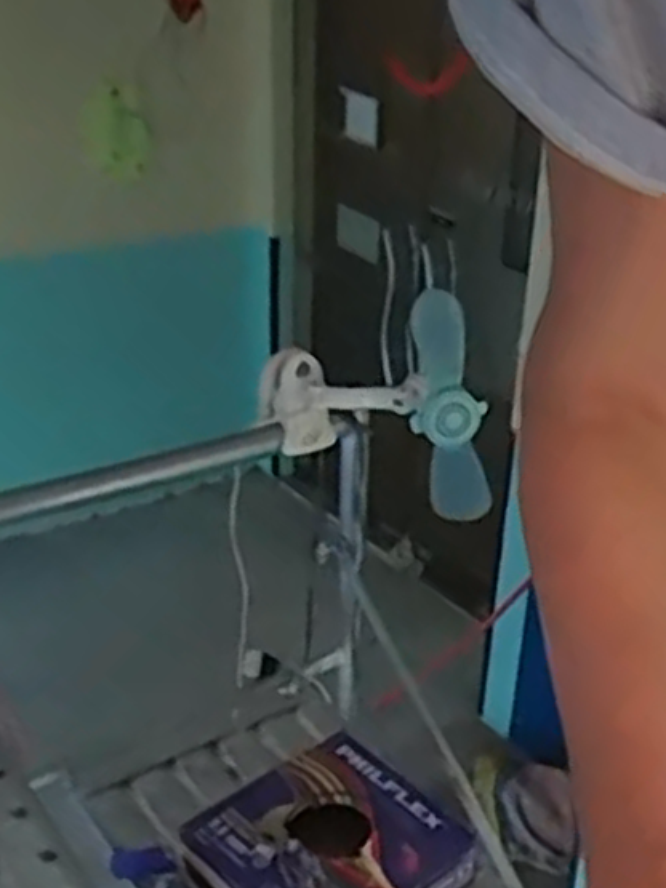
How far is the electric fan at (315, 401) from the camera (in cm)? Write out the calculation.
Opposite edges: (440, 288), (440, 517)
Actual size ≈ 29.3 cm
Size in pixels = 517 - 288 = 229 px
Focal length ≈ 1090 px
Depth = focal length * actual size / size in pixels = 1090 * 29.3 / 229 = 139.5 cm
